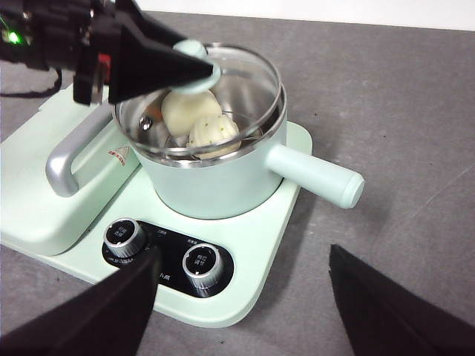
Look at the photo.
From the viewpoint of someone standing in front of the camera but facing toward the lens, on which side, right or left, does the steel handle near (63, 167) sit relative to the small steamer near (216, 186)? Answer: right
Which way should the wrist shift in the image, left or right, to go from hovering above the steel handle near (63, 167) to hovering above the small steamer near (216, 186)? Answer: right
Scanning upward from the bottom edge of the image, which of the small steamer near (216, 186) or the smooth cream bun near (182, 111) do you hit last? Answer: the smooth cream bun
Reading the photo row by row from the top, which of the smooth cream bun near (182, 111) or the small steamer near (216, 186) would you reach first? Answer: the smooth cream bun
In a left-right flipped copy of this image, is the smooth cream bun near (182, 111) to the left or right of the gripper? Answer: right
